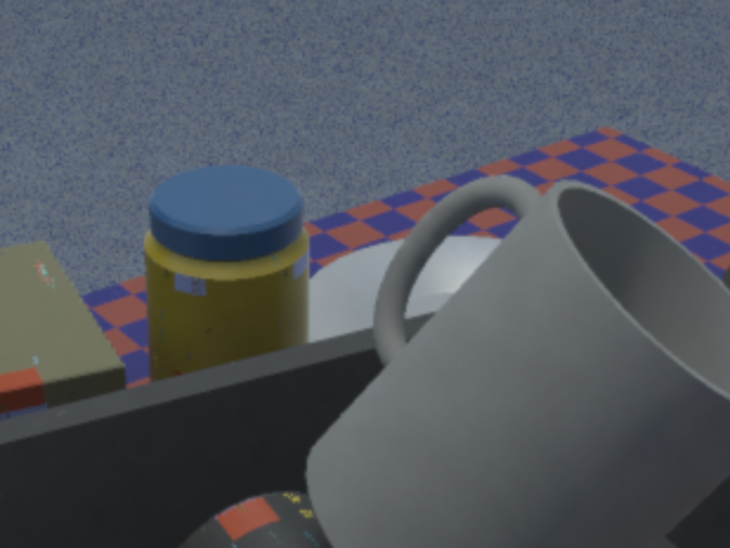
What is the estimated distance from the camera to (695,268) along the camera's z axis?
21.04 inches

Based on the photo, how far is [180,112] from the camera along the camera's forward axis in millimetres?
2767

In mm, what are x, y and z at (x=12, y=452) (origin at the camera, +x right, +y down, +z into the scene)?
(-117, 59, 584)

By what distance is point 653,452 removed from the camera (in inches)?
18.31

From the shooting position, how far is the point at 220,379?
0.619 metres

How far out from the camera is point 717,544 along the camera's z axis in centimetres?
63.5

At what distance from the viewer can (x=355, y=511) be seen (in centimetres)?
49.7

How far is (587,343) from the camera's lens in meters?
0.459

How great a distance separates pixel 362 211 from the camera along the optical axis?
0.908 m
